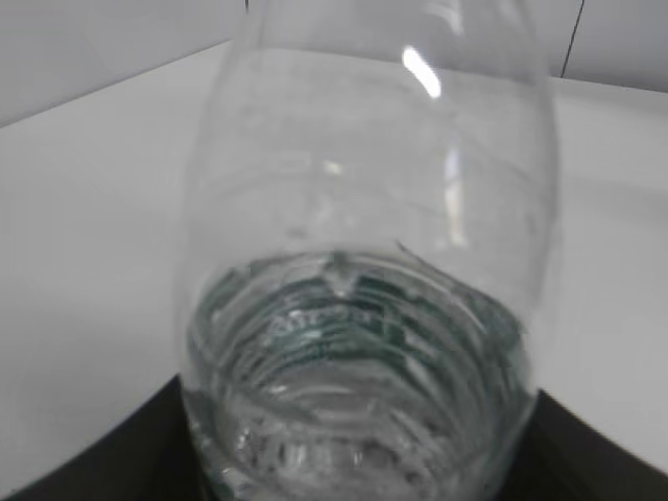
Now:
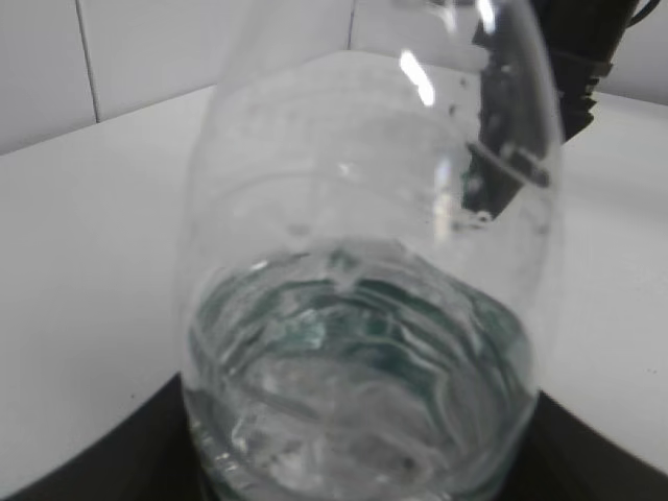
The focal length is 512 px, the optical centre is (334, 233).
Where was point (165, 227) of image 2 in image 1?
[58, 238]
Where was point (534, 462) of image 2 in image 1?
on the gripper
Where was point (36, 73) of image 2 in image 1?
out of view
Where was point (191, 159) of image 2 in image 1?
[87, 164]
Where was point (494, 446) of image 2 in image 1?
on the gripper
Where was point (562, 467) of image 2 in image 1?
on the gripper
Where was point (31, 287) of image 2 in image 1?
out of view
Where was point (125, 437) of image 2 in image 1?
on the gripper
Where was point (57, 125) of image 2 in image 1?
out of view
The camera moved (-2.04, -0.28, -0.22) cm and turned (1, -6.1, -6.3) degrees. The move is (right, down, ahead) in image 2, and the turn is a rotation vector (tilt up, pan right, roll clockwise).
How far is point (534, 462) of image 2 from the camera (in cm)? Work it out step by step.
In image 1: it moves with the camera, so can't triangulate
Estimated depth: about 8.1 cm
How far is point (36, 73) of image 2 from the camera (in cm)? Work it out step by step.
In image 1: out of view, so can't triangulate
Estimated depth: about 34.6 cm
